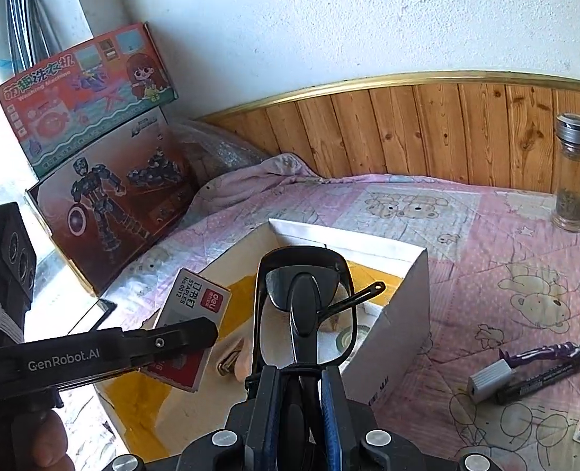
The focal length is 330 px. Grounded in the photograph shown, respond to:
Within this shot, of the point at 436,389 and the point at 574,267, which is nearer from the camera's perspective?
the point at 436,389

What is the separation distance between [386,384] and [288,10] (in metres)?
0.712

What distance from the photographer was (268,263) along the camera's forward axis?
16.8cm

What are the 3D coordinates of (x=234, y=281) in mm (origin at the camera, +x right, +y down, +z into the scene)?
(-71, 58, 410)

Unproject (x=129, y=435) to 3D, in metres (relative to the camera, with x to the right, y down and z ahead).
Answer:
(-0.152, 0.177, 0.231)

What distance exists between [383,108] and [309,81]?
178 mm

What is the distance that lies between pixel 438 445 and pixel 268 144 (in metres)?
0.773

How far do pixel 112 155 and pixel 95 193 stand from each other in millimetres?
108

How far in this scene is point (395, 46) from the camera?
1.747 feet

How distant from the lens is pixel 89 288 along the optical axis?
69.7 centimetres

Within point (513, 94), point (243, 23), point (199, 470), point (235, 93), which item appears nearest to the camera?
point (199, 470)

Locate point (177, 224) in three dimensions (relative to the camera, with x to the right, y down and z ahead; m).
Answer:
(-0.315, -0.037, 0.879)

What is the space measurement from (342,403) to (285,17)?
2.434ft

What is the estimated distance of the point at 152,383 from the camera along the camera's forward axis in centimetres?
33.5

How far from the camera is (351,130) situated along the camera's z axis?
2.276 ft

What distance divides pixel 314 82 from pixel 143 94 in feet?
1.605

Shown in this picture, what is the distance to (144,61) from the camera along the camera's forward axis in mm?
796

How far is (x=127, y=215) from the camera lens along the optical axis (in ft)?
2.568

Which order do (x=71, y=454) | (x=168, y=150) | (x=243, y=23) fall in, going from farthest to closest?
(x=168, y=150) > (x=243, y=23) > (x=71, y=454)

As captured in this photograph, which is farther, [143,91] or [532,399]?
[143,91]

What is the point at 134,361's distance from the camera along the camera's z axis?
0.137 meters

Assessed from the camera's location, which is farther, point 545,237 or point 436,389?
point 545,237

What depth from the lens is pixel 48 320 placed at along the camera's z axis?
28.61 inches
